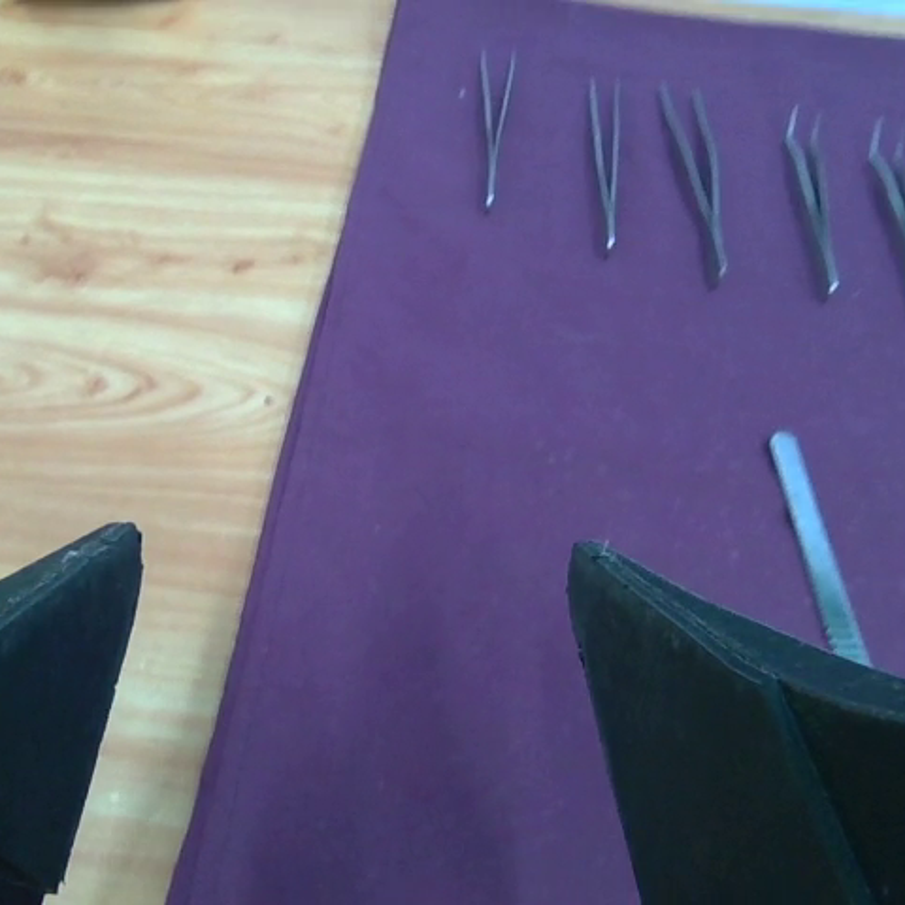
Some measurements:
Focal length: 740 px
fingertips to the thin metal instrument at x=845, y=636 (centimeters) = 16.1
gap fingertips the cloth at x=519, y=394 (centimeters) = 13.2
